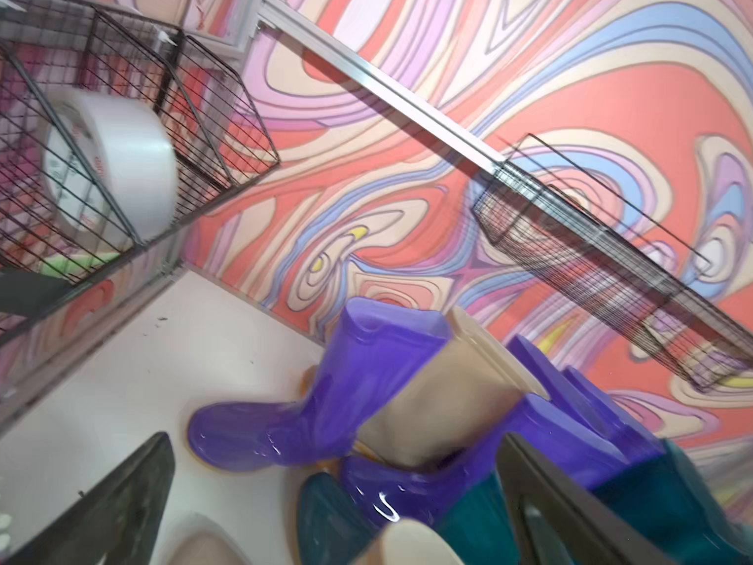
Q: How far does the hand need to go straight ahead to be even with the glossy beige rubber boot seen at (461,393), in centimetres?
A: 27.2 cm
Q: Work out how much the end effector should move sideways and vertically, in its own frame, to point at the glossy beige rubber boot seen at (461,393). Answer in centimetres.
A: Right 17.9 cm, down 27.0 cm
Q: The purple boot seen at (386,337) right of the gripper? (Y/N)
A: Y
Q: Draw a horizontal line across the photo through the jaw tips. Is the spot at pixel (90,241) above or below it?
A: Above
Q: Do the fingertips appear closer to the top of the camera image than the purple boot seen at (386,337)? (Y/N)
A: N
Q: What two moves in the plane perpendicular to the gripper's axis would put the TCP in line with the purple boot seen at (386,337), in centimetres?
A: Right 5.6 cm, down 13.4 cm
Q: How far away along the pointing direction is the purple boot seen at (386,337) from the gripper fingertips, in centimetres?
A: 21.6 cm
